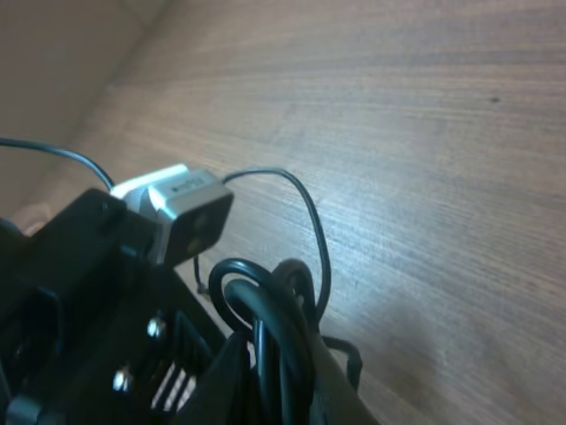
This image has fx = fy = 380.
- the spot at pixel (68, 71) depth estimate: 78.7 cm
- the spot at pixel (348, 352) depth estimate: 24.1 cm
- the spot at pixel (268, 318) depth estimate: 8.1 cm
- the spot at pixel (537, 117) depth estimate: 24.2 cm
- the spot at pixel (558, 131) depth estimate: 23.1 cm
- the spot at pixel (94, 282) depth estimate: 11.8 cm
